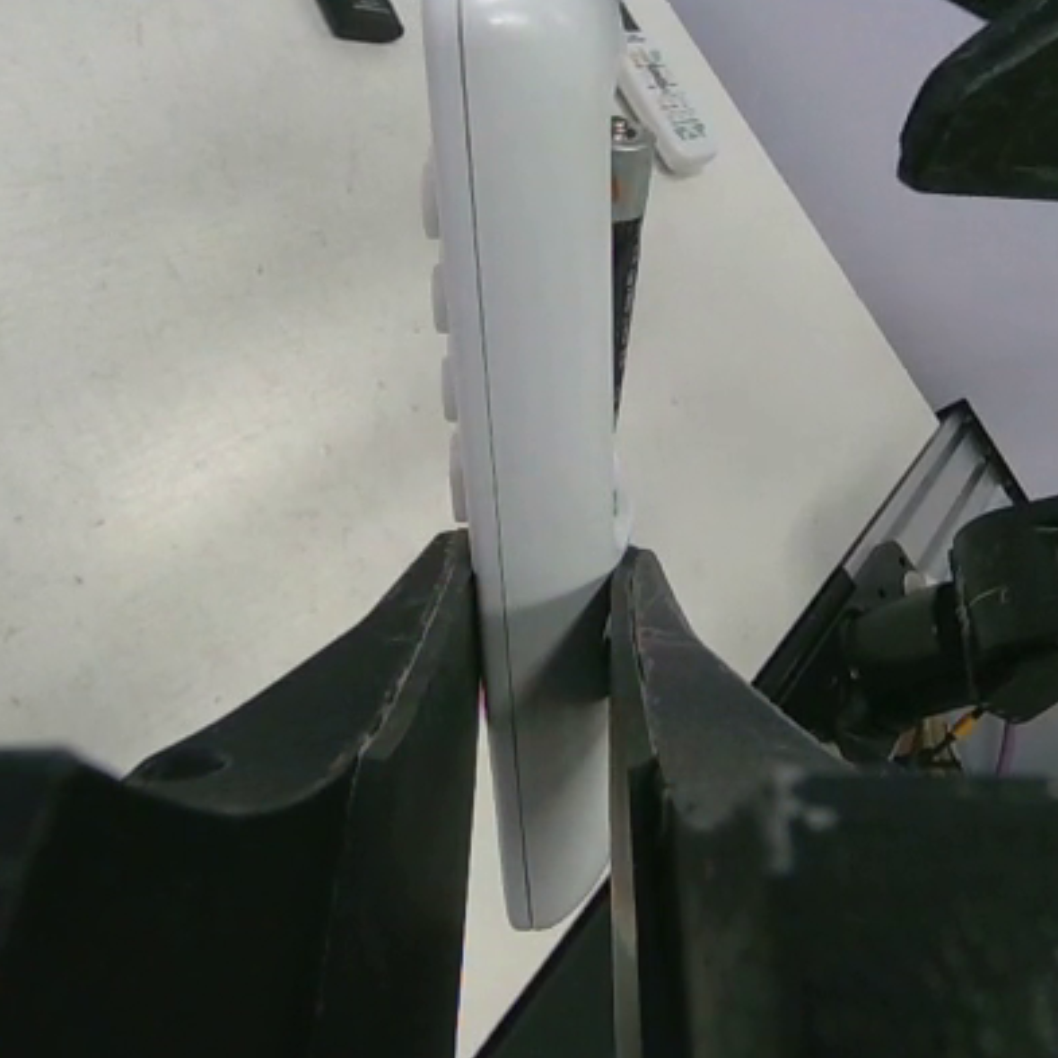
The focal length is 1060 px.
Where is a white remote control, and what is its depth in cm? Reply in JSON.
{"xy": [520, 14], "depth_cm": 9.6}
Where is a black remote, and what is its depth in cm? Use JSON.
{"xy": [359, 14], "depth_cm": 49.3}
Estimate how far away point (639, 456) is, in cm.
51.8
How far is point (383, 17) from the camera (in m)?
0.50
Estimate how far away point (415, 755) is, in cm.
7.6
